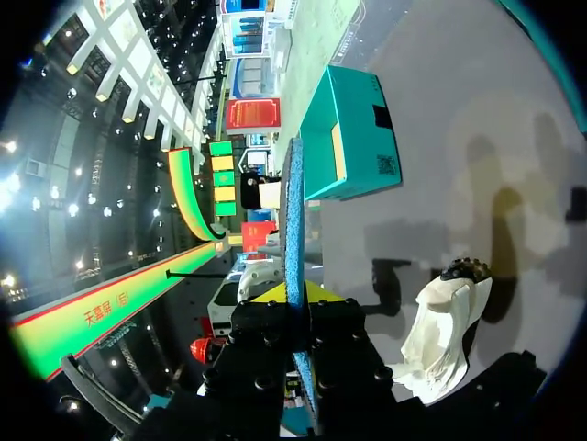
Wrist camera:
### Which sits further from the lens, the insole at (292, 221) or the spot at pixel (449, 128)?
the spot at pixel (449, 128)

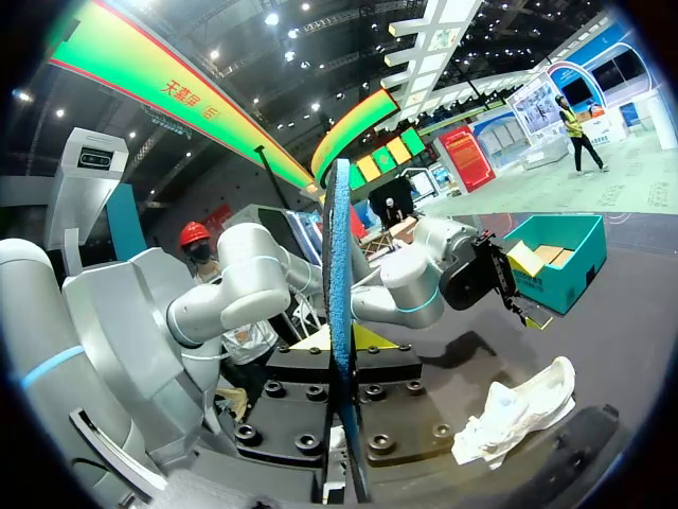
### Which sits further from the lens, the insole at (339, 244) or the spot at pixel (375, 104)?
the spot at pixel (375, 104)

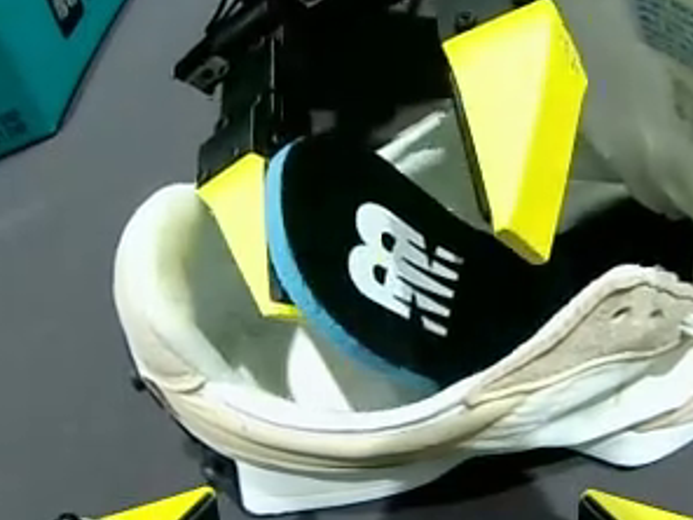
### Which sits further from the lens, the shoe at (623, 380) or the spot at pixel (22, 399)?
the spot at pixel (22, 399)

